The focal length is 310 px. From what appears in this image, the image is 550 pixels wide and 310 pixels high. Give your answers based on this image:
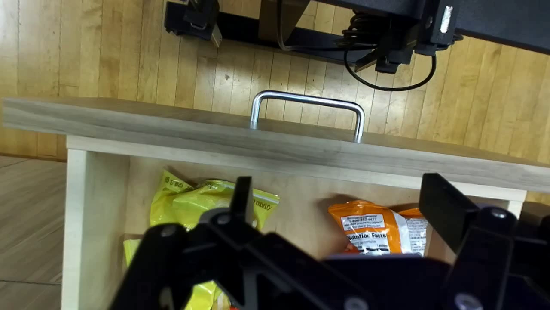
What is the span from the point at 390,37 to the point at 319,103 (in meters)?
0.102

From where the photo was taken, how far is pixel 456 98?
3.495 feet

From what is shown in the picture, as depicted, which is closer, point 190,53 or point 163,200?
point 163,200

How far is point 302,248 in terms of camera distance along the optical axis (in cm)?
35.3

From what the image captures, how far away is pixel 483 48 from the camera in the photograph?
3.420 ft

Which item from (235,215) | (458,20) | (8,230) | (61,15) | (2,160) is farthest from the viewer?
(61,15)

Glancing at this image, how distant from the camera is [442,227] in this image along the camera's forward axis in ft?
0.452

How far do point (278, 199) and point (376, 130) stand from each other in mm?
810

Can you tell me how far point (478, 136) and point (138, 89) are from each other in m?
1.145

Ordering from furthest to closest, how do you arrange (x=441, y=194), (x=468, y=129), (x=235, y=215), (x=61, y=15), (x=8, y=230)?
(x=468, y=129)
(x=61, y=15)
(x=8, y=230)
(x=441, y=194)
(x=235, y=215)

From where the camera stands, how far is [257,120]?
0.291 metres

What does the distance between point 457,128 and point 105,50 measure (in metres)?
1.172

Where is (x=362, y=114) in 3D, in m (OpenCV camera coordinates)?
(0.080, -0.035, 0.299)

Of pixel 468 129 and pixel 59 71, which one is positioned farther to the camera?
pixel 468 129

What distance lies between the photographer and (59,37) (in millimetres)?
933

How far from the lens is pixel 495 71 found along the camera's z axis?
1.059 m

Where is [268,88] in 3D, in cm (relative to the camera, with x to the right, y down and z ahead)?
(-3.0, -20.3, 101.0)

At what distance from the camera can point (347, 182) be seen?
34.4 cm

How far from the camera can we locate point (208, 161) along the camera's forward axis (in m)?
0.234

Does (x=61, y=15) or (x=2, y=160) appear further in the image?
(x=61, y=15)

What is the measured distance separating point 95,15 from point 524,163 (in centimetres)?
108.8

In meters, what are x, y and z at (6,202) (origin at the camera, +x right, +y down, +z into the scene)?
(-0.512, 0.096, 0.591)

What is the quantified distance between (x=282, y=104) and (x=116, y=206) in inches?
30.20
